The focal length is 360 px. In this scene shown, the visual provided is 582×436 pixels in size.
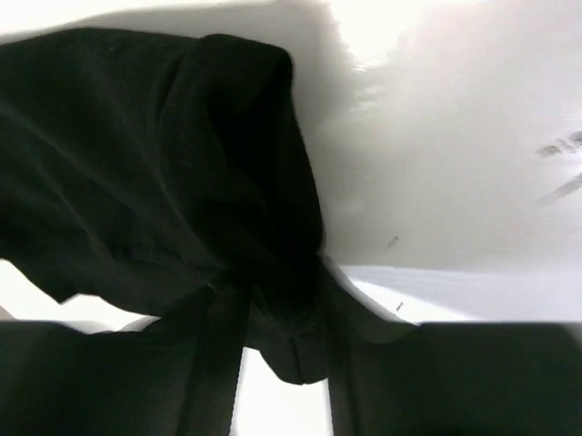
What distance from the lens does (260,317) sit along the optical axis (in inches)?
5.62

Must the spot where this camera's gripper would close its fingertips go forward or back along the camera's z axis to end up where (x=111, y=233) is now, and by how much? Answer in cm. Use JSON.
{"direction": "forward", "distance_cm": 3.7}

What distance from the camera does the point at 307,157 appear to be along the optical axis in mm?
118

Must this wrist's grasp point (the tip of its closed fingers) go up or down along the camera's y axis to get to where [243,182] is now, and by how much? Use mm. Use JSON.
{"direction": "up", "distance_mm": 29}

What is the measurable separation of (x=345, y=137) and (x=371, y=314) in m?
0.053

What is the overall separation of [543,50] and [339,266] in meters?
0.098

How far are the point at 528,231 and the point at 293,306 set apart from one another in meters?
0.080

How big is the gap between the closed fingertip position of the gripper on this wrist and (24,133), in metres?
0.142

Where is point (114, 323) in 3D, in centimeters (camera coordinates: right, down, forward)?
(-16.9, 9.9, 32.2)

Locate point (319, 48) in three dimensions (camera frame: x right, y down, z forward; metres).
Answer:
(0.005, -0.044, 0.095)

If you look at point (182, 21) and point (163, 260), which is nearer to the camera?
point (182, 21)

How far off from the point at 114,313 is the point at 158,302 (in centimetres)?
11.8

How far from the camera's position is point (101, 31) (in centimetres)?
11.6

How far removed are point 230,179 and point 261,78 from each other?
2.9 centimetres

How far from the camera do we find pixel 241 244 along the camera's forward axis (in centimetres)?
11.4

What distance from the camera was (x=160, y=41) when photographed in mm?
102

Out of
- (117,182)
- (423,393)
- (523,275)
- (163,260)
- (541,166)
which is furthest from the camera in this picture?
(163,260)

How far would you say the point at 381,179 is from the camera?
11.2cm

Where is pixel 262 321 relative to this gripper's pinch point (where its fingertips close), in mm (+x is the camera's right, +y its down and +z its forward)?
(-9, 25, -2)

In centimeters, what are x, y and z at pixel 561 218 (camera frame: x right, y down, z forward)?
(7.0, 0.1, 9.4)

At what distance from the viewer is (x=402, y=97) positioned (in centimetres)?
9.3

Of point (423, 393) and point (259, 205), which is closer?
point (423, 393)

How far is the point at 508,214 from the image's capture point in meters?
0.100

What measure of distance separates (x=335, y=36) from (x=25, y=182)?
0.209 meters

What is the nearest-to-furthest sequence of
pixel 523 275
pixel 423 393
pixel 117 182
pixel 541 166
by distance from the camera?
pixel 423 393
pixel 541 166
pixel 523 275
pixel 117 182

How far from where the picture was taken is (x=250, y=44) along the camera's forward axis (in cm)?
9.7
